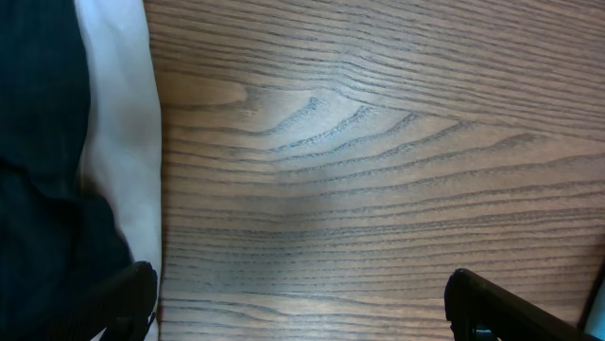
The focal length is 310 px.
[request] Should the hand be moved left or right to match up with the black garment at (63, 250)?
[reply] Left.
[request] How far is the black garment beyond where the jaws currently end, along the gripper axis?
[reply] 3.4 centimetres.
